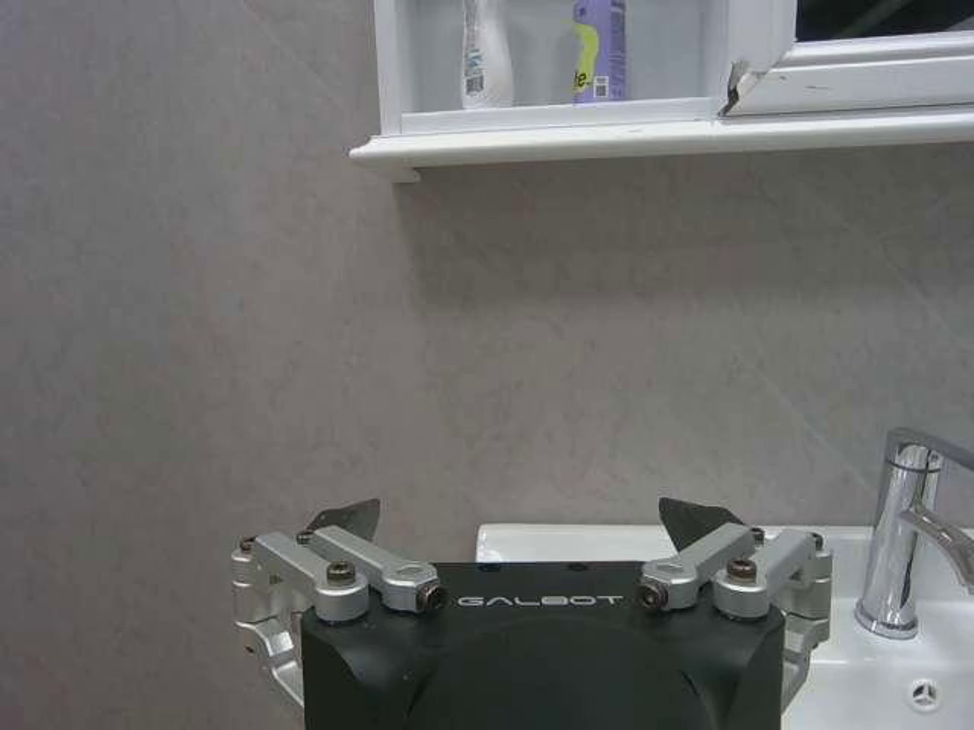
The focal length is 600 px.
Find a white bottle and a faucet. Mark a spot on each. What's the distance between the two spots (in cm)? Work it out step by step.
White bottle: pixel (484, 75), depth ≈ 49.4 cm
Faucet: pixel (915, 460), depth ≈ 50.8 cm
Gap across the image ≈ 48.9 cm
Depth gap = 50.8 - 49.4 = 1.4 cm
Straight-line distance = sqrt(gap across the image^2 + depth gap^2) = sqrt(48.9^2 + 1.4^2) = 48.9 cm
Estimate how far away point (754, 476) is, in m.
0.62
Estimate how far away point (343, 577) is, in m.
0.13
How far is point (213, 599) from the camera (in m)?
0.72
